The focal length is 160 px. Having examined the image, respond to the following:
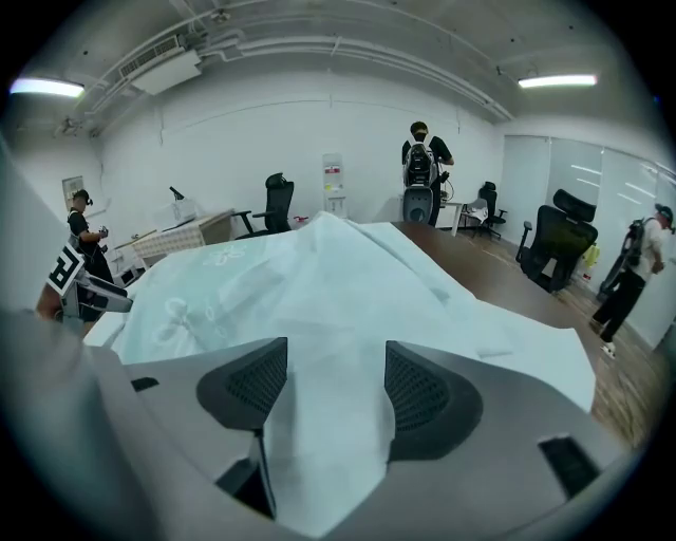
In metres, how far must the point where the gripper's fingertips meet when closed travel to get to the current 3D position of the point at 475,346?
0.207

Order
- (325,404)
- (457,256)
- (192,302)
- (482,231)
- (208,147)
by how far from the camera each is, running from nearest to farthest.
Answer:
1. (325,404)
2. (192,302)
3. (457,256)
4. (208,147)
5. (482,231)

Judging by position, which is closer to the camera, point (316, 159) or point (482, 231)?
point (316, 159)

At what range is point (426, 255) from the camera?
0.398 metres

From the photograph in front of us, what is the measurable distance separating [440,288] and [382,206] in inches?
96.29

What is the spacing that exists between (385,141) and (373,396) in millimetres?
2792

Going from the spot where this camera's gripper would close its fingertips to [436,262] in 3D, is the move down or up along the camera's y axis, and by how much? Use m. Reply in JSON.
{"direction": "up", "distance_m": 0.059}

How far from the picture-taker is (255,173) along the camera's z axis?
1.868 meters

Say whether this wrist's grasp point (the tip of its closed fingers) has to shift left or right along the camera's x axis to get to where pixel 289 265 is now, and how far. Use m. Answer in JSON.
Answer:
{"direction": "left", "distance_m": 0.098}

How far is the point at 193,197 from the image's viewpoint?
1.768 meters

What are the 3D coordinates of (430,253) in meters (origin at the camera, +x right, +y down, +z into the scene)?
(0.273, -0.034, 0.416)

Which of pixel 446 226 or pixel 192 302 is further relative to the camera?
pixel 446 226

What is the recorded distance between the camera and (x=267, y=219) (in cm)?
140.0

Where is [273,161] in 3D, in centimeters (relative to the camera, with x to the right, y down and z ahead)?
(-83.5, -140.0, 185.1)

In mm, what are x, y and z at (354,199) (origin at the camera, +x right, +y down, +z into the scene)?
(291, -997, 2301)

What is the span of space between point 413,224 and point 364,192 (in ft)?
6.138

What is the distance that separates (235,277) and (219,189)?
7.590ft

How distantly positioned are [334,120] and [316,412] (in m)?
2.668

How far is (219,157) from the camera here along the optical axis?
5.394 ft

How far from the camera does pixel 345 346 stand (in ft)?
0.623

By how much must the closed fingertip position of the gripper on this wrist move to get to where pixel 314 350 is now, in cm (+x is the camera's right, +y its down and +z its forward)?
(-1.9, 5.5, 8.1)

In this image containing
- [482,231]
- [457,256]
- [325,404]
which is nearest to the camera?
[325,404]

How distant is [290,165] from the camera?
1925 mm

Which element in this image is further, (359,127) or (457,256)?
(359,127)

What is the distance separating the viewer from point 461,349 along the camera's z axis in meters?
0.158

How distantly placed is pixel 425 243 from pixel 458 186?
3.284 metres

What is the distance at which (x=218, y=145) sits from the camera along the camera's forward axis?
1560mm
